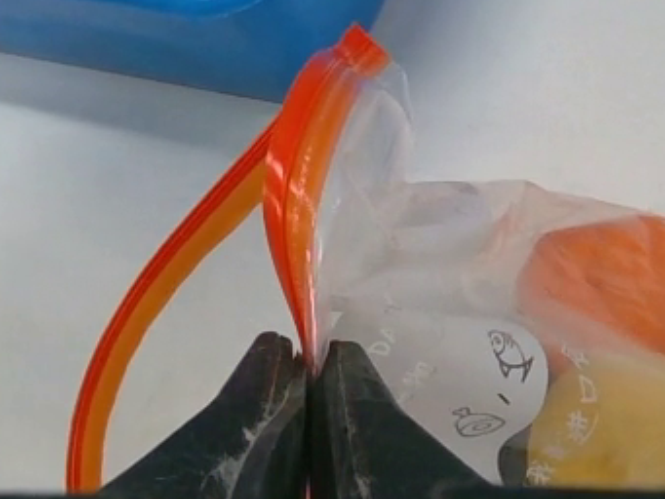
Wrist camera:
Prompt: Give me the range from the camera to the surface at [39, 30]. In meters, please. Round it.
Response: 0.48 metres

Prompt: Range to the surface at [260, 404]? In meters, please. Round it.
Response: 0.11 metres

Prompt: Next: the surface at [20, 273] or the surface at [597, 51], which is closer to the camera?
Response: the surface at [597, 51]

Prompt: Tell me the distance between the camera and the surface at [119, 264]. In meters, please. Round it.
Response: 0.46 metres

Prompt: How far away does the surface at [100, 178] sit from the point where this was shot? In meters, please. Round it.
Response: 0.50 metres

